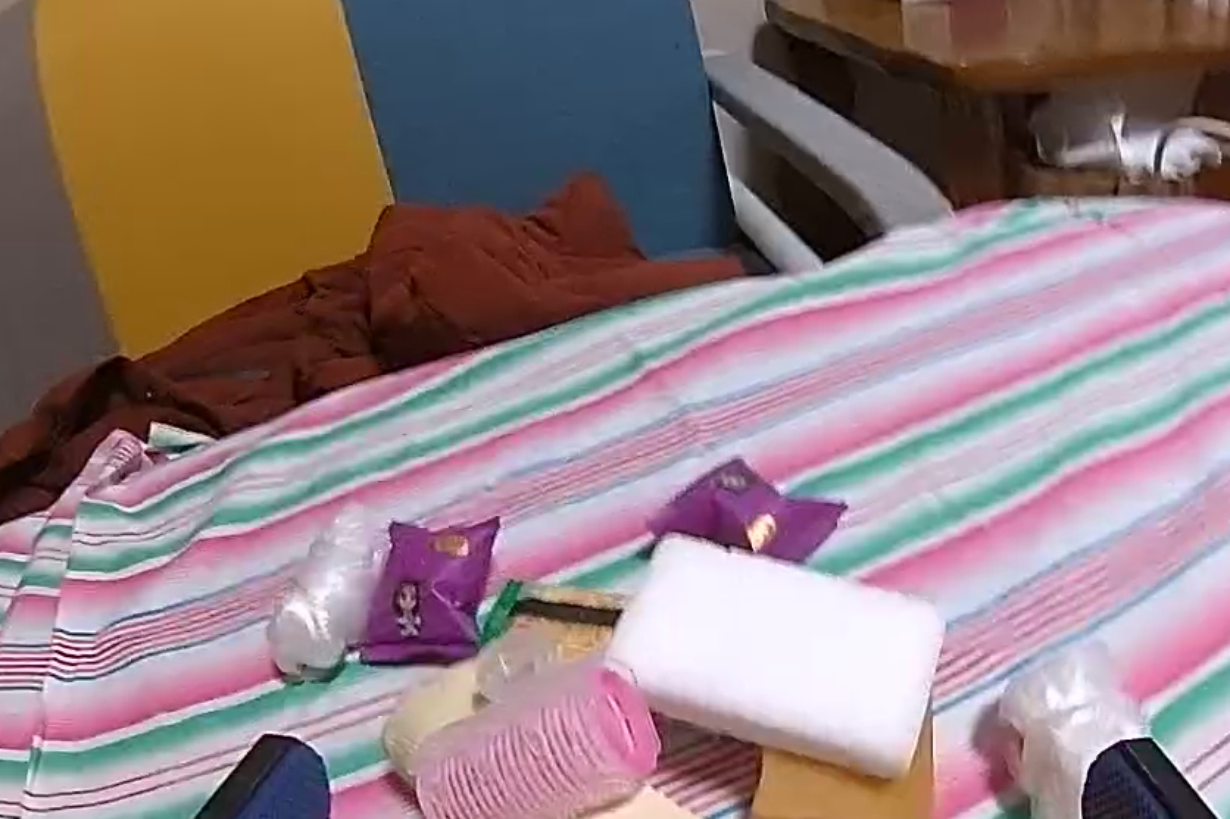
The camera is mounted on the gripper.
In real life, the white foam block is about 9.6 cm long.
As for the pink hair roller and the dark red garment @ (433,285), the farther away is the dark red garment.
